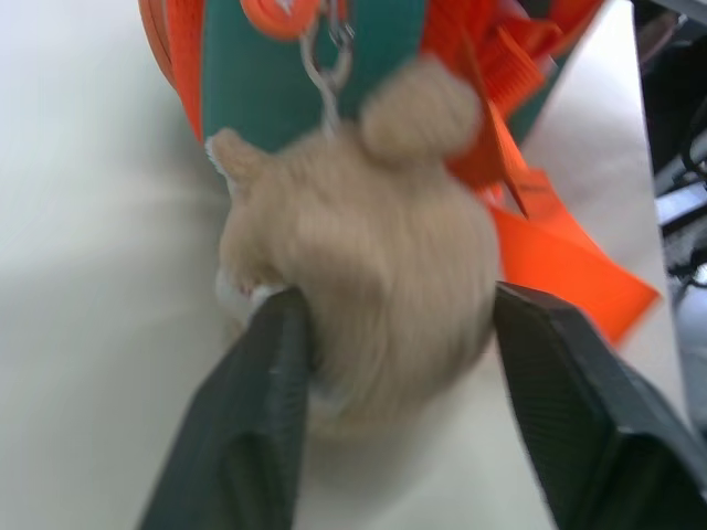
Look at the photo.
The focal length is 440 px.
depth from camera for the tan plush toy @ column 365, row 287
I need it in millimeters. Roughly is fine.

It's about 81 mm away.

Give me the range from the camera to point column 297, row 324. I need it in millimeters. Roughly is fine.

That's 77 mm.

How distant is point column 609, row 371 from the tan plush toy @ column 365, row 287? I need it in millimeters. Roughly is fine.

Approximately 41 mm.

